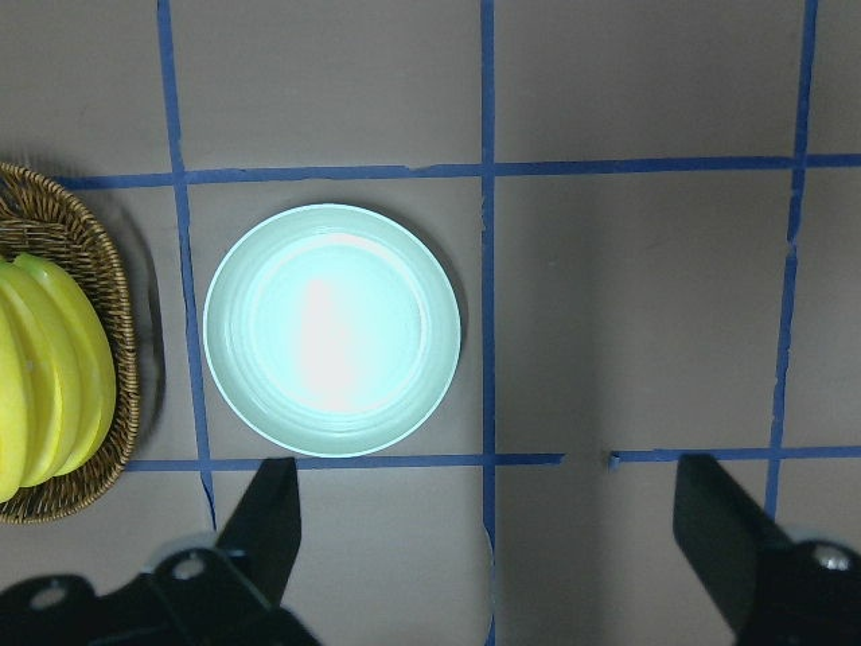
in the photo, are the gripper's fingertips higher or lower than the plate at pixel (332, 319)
The gripper's fingertips are lower in the photo.

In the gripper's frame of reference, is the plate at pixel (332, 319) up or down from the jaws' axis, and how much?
The gripper should go 3.1 centimetres down.

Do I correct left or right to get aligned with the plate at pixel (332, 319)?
The plate? left.

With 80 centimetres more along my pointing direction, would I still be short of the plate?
Nope

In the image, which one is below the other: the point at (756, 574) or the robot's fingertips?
The point at (756, 574) appears below the robot's fingertips in the image.

